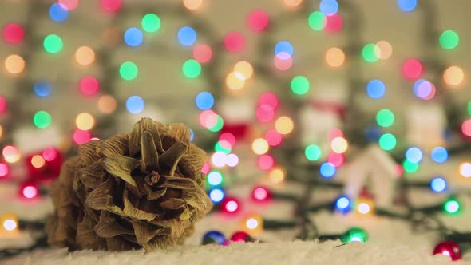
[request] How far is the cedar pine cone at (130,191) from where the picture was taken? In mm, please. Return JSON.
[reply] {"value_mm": 317}
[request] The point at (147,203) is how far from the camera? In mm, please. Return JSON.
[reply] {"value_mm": 319}
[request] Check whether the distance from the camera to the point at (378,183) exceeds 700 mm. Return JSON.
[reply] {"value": false}
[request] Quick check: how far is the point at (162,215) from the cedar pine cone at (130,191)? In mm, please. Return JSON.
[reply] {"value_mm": 16}
